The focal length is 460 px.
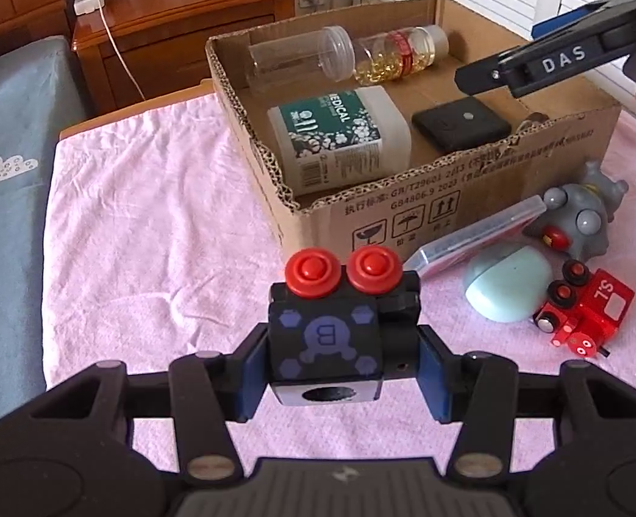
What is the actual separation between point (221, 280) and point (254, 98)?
0.19 meters

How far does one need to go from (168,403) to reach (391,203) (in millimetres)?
162

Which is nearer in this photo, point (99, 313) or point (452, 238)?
point (452, 238)

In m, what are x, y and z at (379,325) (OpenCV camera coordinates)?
(0.019, 0.021, 0.138)

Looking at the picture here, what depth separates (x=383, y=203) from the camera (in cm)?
22.6

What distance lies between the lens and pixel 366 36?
14.59 inches

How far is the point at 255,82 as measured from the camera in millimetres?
374

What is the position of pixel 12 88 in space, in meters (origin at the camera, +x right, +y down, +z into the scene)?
(-0.572, -0.299, 0.658)

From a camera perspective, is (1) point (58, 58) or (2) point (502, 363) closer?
(2) point (502, 363)

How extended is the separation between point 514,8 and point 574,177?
630mm

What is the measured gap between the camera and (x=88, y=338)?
0.848 feet

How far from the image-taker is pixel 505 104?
0.36m

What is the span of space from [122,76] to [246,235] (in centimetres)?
72.1

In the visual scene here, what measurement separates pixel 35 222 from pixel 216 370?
0.47 meters

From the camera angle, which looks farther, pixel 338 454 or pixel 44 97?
pixel 44 97

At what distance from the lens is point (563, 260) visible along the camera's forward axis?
27.4 centimetres

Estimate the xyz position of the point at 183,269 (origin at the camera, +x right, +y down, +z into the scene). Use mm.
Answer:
(-88, 8, 287)

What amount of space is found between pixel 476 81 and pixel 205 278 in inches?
7.91

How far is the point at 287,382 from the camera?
0.13m

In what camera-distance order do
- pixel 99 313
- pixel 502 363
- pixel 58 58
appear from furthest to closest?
pixel 58 58, pixel 99 313, pixel 502 363

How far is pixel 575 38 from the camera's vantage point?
0.16m

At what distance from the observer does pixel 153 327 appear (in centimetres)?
26.3

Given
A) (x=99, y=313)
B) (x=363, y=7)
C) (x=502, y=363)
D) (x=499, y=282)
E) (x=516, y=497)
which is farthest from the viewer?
(x=363, y=7)
